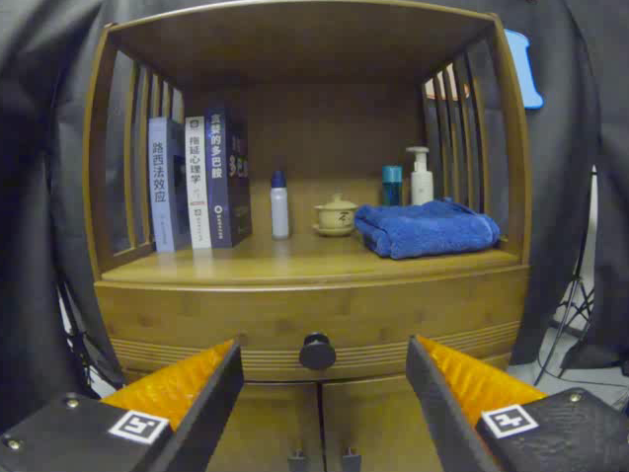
pixel x=103, y=49 distance to camera (centimeters) = 31.0
measured distance pixel x=368, y=54 to pixel x=508, y=50 (centimeters) = 26.0
sensor-to-pixel x=260, y=169 distance (centimeters) = 68.2
pixel x=140, y=51 depth (from camera) (centimeters) = 39.3
camera-to-pixel x=355, y=260 distance (centimeters) = 41.6
